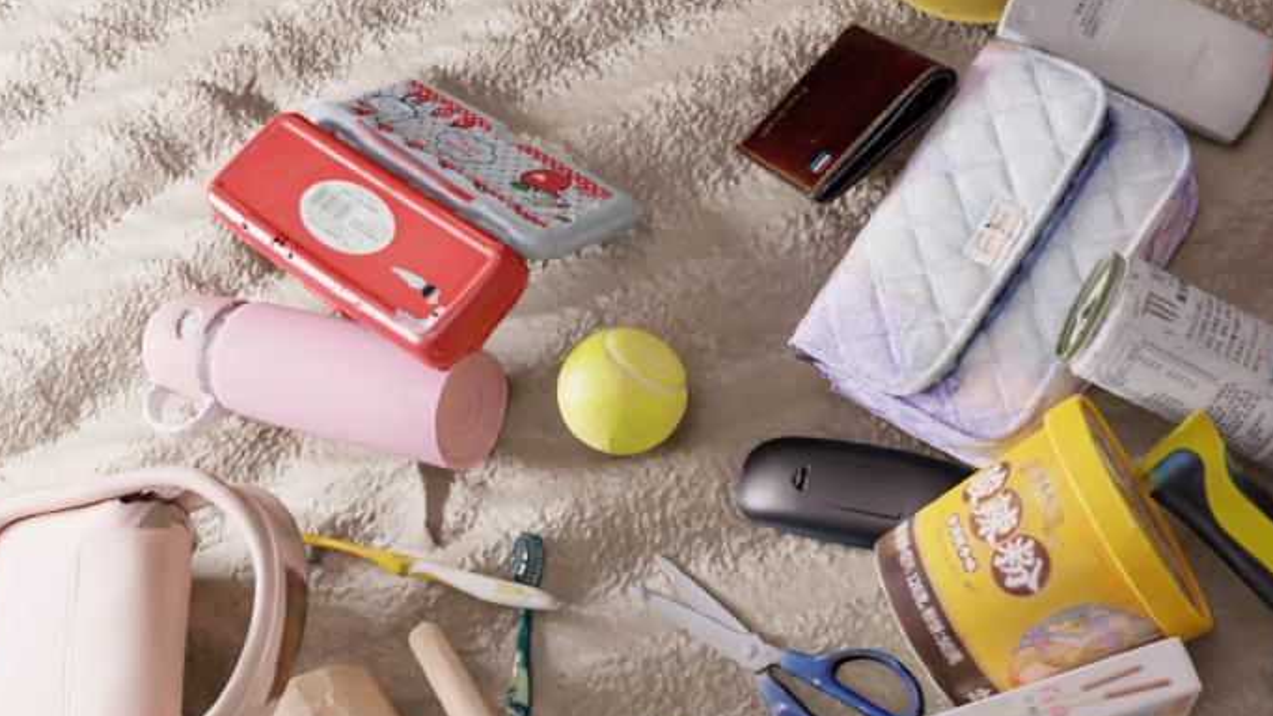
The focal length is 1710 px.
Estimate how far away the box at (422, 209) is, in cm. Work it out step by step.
Edge pixels: (208, 187), (637, 217)
Actual size parallel to the image plane ≈ 23.1 cm
Size in pixels = √((637 - 208)² + (217 - 187)²) = 430 px
Depth = focal length × actual size / size in pixels = 1710 × 23.1 / 430 = 91.9 cm
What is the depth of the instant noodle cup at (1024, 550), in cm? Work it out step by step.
Edge pixels: (903, 632), (1158, 505)
Actual size parallel to the image plane ≈ 12.7 cm
Size in pixels = √((1158 - 903)² + (632 - 505)²) = 285 px
Depth = focal length × actual size / size in pixels = 1710 × 12.7 / 285 = 76.2 cm
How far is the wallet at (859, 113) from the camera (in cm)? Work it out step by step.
Edge pixels: (911, 48), (785, 182)
Actual size parallel to the image plane ≈ 9.4 cm
Size in pixels = √((911 - 785)² + (182 - 48)²) = 184 px
Depth = focal length × actual size / size in pixels = 1710 × 9.4 / 184 = 87.4 cm
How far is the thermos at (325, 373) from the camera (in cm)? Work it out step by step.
Edge pixels: (141, 359), (506, 405)
Actual size parallel to the image plane ≈ 19.8 cm
Size in pixels = √((506 - 141)² + (405 - 359)²) = 368 px
Depth = focal length × actual size / size in pixels = 1710 × 19.8 / 368 = 92.0 cm
